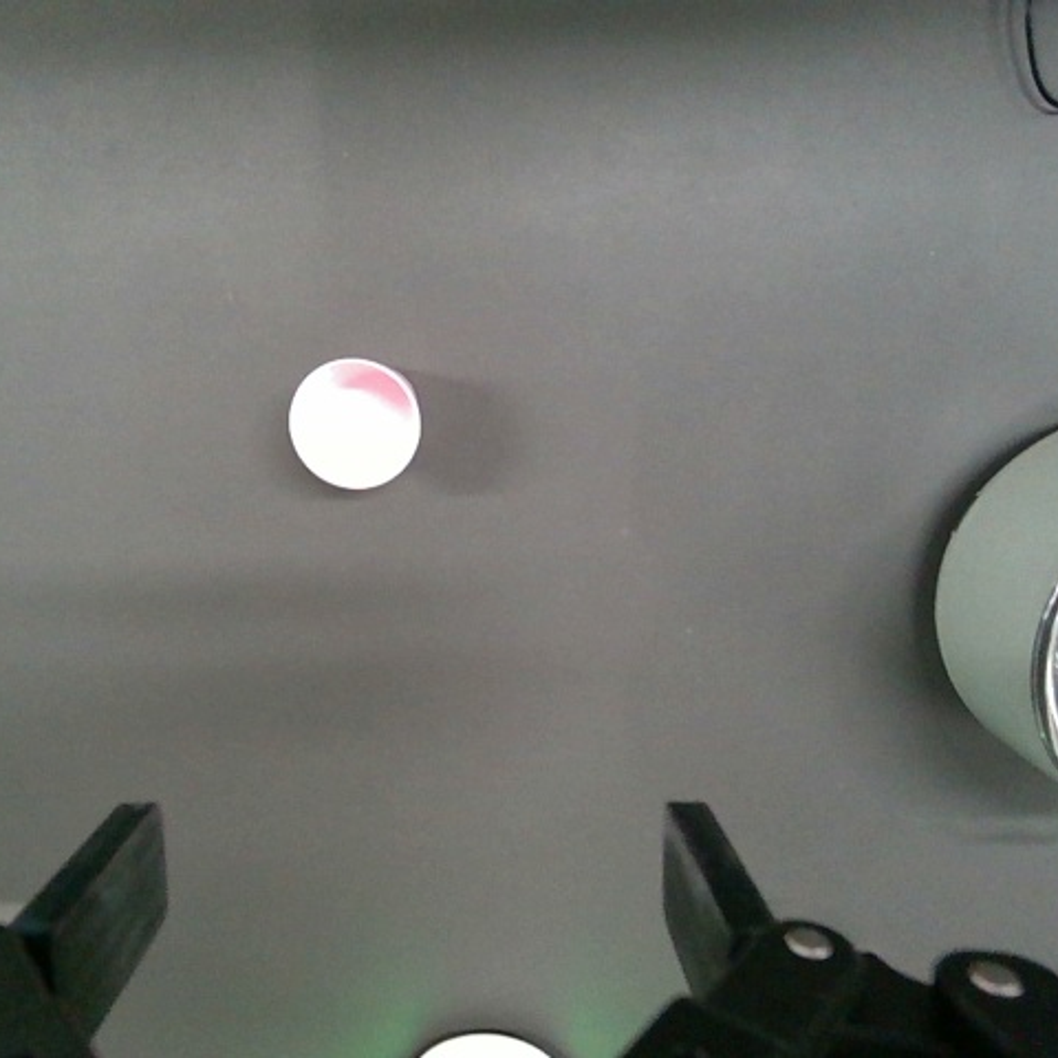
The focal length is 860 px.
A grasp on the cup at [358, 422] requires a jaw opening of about 8.4 cm.
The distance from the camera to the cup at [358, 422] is 55.3 cm.
